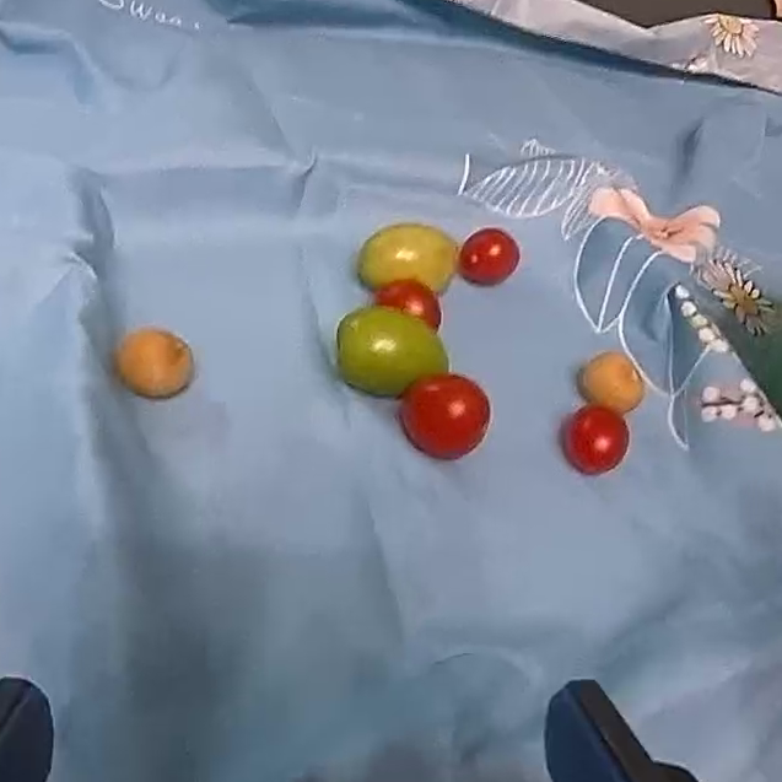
Looking at the picture, what's the actual width of the green oval fruit near 383,351? I need it in cm.

3.8 cm

How far does the green oval fruit near 383,351 lie from the point of view of this shot? I need it in cm.

27.4 cm

